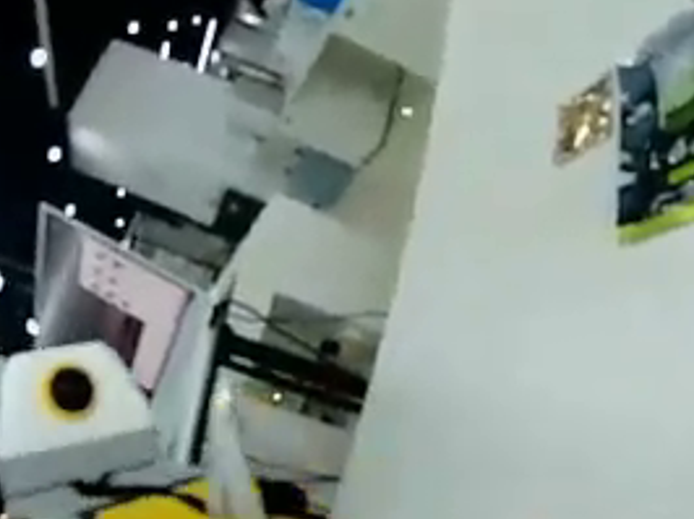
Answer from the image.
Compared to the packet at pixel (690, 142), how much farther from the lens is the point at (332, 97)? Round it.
Around 346 centimeters deeper.
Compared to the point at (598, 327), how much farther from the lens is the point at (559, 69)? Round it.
Around 15 centimeters deeper.
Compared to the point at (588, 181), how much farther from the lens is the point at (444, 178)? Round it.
Around 26 centimeters deeper.
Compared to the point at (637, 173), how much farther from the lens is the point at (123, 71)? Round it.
Around 414 centimeters deeper.
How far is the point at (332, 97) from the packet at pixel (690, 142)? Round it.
It's about 363 centimeters.
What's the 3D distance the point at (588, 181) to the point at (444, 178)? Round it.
I'd say 27 centimeters.
